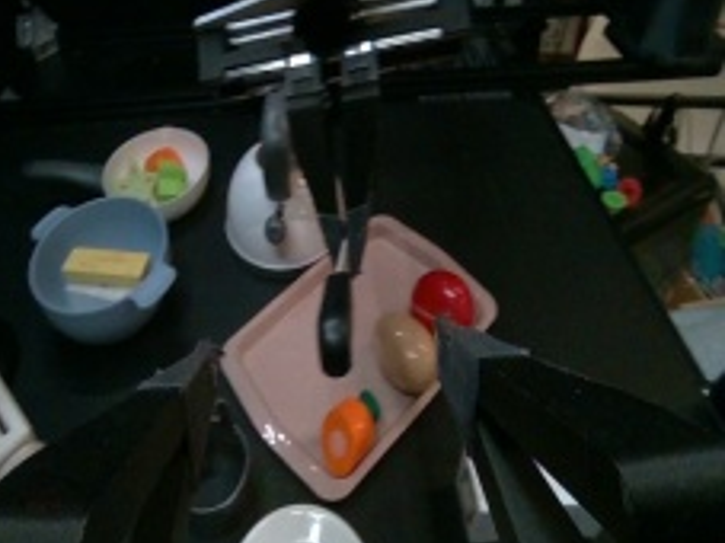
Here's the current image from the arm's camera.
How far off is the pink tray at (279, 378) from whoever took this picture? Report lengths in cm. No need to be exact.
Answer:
41 cm
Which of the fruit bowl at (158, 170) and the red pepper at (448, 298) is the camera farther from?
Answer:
the fruit bowl
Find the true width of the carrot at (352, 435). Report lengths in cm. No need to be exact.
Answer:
4 cm
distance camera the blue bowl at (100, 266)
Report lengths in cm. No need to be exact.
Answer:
43 cm
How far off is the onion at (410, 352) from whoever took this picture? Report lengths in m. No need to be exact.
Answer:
0.38 m
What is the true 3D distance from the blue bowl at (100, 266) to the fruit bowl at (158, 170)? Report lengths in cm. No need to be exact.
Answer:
12 cm
